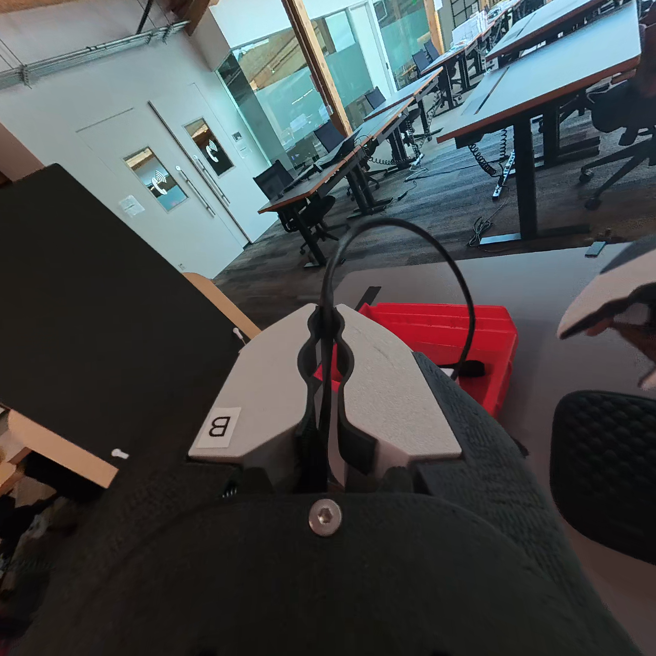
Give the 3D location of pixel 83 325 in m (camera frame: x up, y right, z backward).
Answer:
(0.004, -0.367, -0.412)

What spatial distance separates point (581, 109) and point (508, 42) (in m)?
1.014

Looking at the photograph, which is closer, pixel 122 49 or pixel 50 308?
pixel 50 308

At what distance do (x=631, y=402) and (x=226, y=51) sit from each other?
6.120m

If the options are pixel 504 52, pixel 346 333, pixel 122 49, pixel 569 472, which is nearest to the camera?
pixel 346 333

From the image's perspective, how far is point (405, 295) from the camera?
75.4cm

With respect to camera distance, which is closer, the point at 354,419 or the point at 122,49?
the point at 354,419

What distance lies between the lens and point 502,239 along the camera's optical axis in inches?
71.65

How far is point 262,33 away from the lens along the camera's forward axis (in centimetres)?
449.2

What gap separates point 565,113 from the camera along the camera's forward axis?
2.390 m

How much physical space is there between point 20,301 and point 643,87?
2.354 meters

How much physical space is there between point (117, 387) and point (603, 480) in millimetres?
648

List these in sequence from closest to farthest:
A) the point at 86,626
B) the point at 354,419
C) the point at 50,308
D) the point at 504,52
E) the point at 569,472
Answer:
the point at 86,626 → the point at 354,419 → the point at 569,472 → the point at 50,308 → the point at 504,52

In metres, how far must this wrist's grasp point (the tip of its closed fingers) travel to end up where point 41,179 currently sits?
0.547

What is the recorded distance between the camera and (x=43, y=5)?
307.4 centimetres

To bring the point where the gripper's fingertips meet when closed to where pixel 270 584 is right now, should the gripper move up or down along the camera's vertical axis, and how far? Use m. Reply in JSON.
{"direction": "down", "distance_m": 0.049}

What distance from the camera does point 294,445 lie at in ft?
0.225

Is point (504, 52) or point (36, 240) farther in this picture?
point (504, 52)

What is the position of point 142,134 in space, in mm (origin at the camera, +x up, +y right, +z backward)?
(2768, -2646, -3928)

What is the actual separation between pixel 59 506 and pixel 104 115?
4.496 metres

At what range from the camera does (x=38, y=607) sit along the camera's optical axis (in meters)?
1.483

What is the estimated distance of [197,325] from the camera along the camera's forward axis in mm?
501

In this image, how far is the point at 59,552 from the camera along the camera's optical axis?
168.8 centimetres

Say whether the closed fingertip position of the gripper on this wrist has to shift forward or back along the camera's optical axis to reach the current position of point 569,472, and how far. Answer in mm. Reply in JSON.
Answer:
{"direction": "forward", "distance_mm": 181}

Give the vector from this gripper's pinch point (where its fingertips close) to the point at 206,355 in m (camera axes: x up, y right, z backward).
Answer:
(-0.060, -0.220, -0.359)

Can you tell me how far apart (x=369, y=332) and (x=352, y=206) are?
4168 mm

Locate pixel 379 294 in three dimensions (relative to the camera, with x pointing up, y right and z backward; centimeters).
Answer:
(9.8, 15.1, -81.2)
